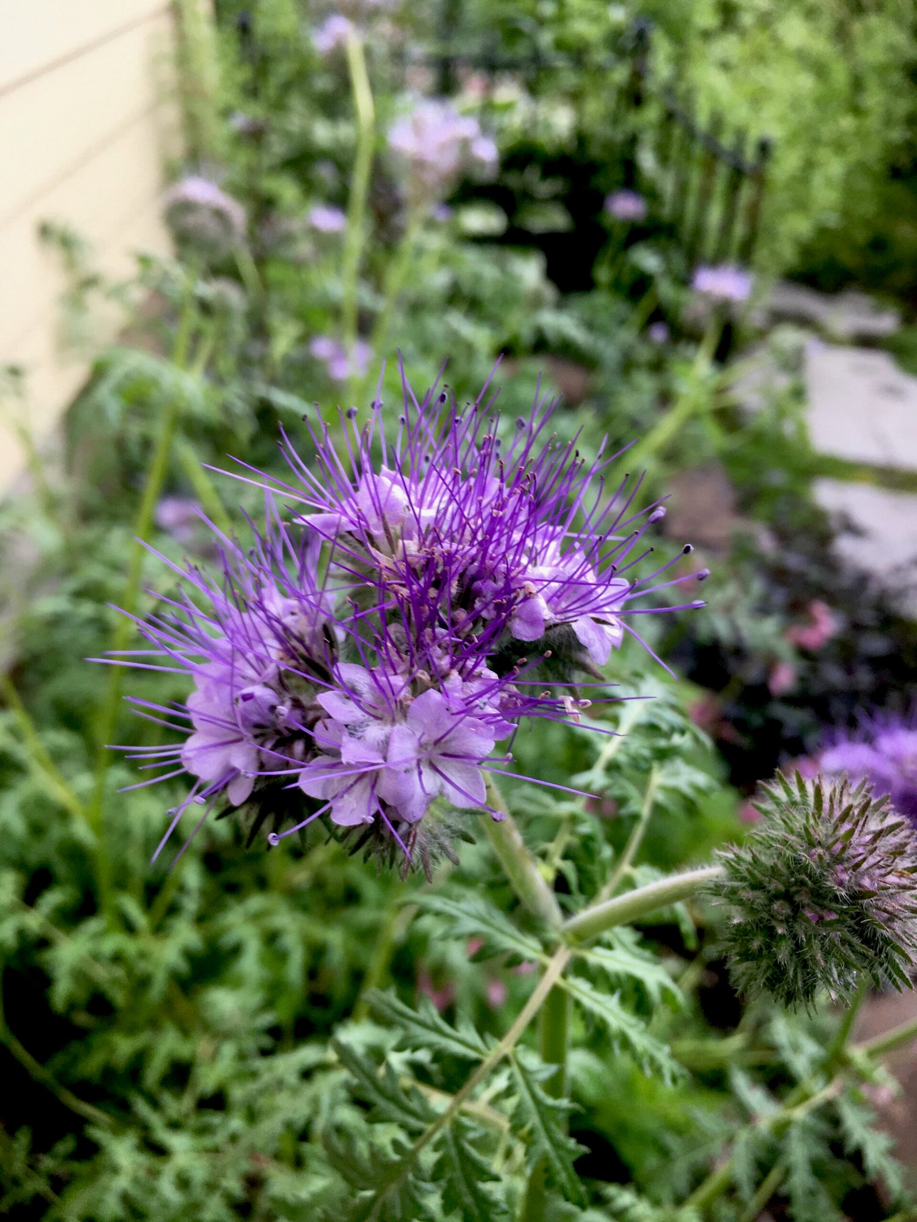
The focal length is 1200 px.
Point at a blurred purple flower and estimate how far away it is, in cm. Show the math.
Location: (439, 143)
Edge pixels: (389, 131), (496, 156)
Size in the image = √((496 - 389)² + (156 - 131)²) = 110 px
True size ≈ 4.1 cm
Distance from the camera = focal length × true size / size in the image = 1200 × 4.1 / 110 = 44.7 cm
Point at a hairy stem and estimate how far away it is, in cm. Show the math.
Location: (356, 188)
Edge pixels: (348, 352), (356, 32)
Size in the image = √((356 - 348)² + (352 - 32)²) = 320 px
True size ≈ 10.9 cm
Distance from the camera = focal length × true size / size in the image = 1200 × 10.9 / 320 = 40.9 cm
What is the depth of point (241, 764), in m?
0.21
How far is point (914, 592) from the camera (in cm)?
47.8
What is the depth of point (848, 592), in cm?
49.3
